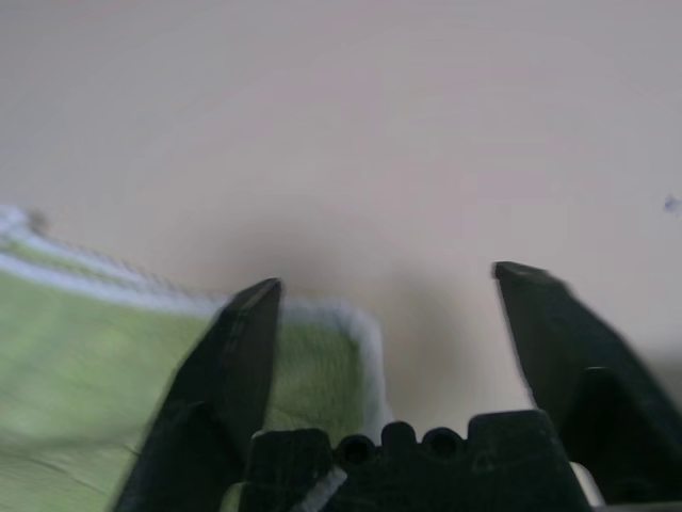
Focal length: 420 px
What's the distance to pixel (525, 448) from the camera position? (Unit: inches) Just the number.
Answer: 2.5
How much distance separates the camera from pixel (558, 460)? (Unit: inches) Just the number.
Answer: 2.4
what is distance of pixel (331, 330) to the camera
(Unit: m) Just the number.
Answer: 0.175
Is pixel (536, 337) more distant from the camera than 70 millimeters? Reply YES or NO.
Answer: YES
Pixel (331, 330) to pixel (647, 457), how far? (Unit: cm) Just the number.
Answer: 12.0
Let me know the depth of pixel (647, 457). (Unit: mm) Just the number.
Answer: 66
